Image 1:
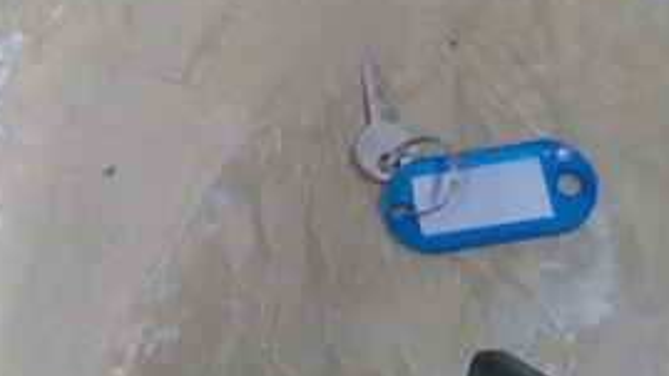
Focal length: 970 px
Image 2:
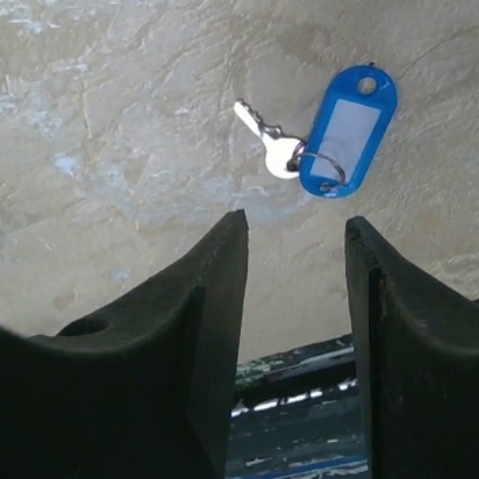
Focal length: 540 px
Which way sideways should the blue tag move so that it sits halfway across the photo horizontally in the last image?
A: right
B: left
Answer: B
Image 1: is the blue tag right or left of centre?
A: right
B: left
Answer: A
